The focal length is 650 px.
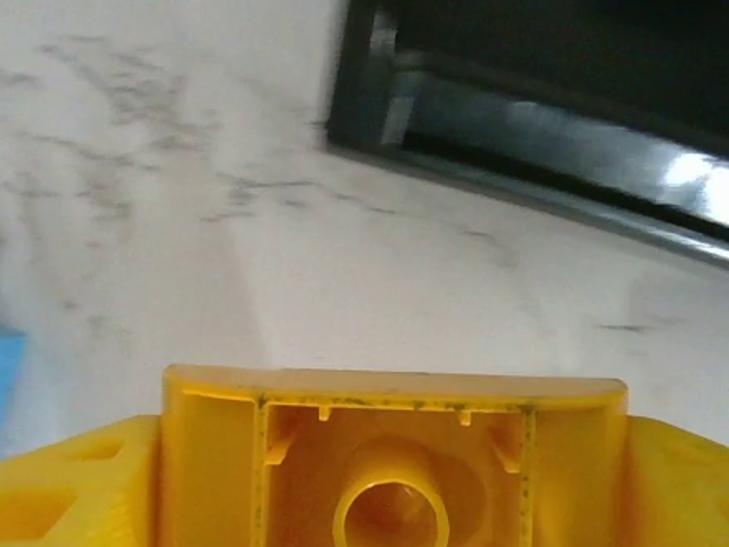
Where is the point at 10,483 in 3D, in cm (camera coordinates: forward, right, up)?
(7.4, -4.0, -2.4)

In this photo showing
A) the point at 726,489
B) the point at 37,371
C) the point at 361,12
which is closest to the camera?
the point at 726,489

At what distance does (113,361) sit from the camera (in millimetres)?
162

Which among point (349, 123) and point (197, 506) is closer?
point (197, 506)

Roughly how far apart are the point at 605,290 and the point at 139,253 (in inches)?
4.71

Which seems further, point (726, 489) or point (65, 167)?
point (65, 167)

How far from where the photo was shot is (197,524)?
0.255 ft

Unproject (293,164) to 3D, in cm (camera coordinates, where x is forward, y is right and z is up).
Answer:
(16.6, -1.8, 2.8)

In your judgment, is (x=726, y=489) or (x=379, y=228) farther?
(x=379, y=228)

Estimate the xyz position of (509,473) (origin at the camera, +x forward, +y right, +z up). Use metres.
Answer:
(0.082, 0.018, -0.025)

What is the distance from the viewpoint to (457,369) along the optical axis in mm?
164

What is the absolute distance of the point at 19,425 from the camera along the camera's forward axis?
16.0 cm

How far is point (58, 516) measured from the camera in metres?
0.069

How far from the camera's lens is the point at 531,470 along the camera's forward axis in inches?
3.09

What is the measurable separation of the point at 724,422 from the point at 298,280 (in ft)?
0.382

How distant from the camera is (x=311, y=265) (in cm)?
16.5

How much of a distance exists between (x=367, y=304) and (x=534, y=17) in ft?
0.288

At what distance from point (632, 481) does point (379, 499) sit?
0.033 m

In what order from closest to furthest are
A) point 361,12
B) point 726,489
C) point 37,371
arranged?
point 726,489
point 361,12
point 37,371

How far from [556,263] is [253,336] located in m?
0.080

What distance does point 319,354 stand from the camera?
0.537 feet

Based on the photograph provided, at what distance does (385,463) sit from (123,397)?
0.337ft

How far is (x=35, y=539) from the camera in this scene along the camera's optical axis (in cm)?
6.7
